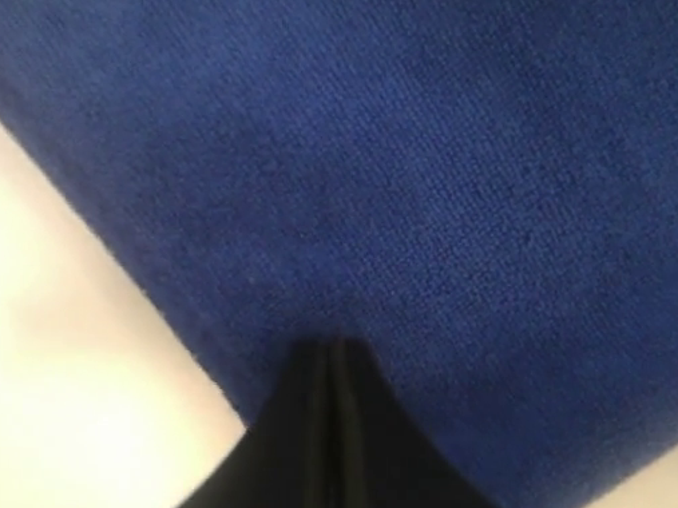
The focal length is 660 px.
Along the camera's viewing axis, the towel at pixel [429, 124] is 11 centimetres out.
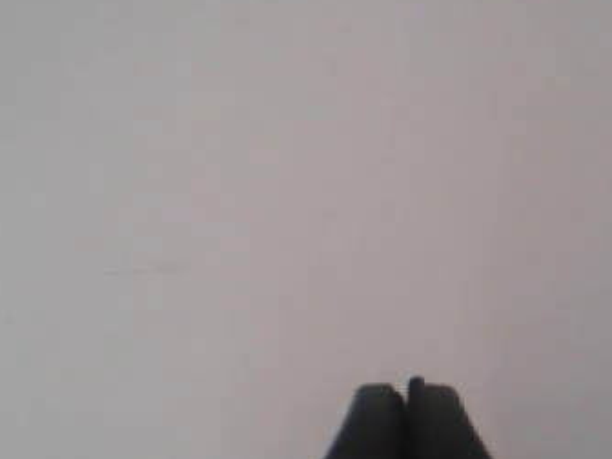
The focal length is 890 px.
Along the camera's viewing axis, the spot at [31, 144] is 32 centimetres out.
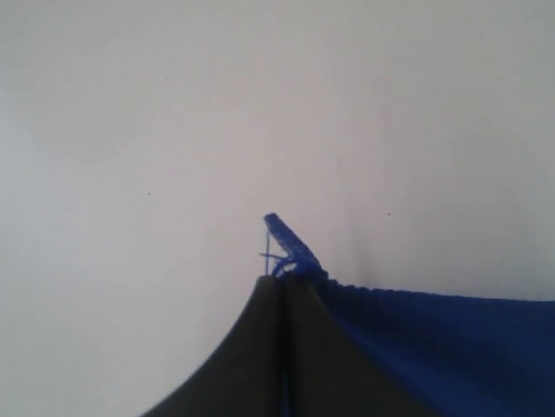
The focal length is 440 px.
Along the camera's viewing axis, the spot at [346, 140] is 25 centimetres out.
